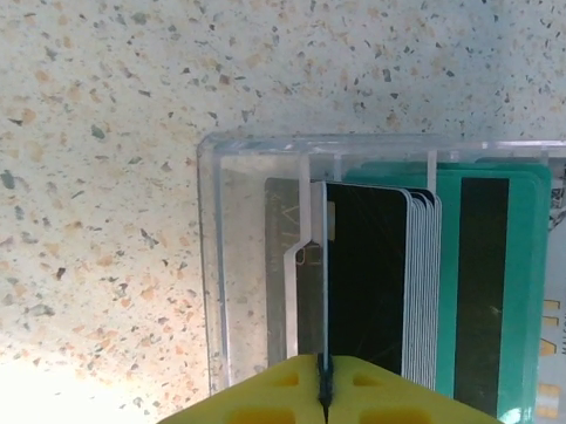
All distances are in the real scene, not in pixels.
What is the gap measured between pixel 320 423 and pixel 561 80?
0.193m

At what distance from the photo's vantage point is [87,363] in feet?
0.474

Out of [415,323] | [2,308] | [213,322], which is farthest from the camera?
[213,322]

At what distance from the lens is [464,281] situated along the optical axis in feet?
0.390

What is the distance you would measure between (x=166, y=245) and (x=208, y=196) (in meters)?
0.020

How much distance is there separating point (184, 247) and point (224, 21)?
72 millimetres

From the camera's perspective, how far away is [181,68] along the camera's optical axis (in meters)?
0.141

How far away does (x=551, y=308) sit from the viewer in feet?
0.421

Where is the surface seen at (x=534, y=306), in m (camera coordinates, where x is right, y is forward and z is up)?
(0.068, 0.119, -0.026)

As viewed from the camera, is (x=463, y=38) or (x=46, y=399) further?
(x=463, y=38)

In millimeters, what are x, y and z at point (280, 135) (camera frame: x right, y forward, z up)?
(-1, 154, 26)

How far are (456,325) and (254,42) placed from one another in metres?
0.104

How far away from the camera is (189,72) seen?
5.58 inches

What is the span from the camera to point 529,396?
123mm

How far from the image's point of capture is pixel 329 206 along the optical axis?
0.116 meters

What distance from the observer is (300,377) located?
0.079 m

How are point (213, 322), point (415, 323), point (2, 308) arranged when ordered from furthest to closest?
1. point (213, 322)
2. point (2, 308)
3. point (415, 323)

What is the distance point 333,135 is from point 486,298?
2.92 inches

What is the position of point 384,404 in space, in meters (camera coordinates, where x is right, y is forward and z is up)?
(0.015, 0.069, -0.029)

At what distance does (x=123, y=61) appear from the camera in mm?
136

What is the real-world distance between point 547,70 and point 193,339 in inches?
7.04

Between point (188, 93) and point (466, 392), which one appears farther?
point (188, 93)
